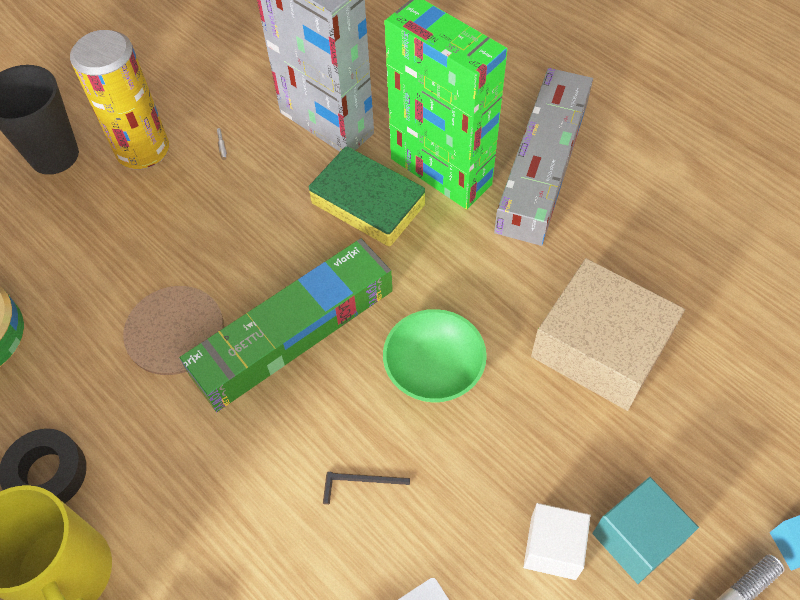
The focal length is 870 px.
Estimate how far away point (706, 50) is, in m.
0.905
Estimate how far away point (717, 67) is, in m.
0.893
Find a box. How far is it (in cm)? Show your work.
Location: (606, 333)
Edges: (555, 303), (656, 359)
Size in the image = √((656 - 555)² + (359 - 303)²) = 115 px
Real size ≈ 9.0 cm
Distance = focal length · real size / size in the image = 870 · 9.0 / 115 = 68.1 cm
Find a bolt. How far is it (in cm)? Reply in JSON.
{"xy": [754, 580], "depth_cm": 61.0}
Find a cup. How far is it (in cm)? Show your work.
Location: (41, 128)
Edges: (15, 66), (50, 173)
Size in the image = √((50 - 15)² + (173 - 66)²) = 113 px
Real size ≈ 10.2 cm
Distance = focal length · real size / size in the image = 870 · 10.2 / 113 = 78.5 cm
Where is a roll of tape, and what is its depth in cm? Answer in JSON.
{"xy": [37, 449], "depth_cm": 68.3}
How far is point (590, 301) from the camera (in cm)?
69.9
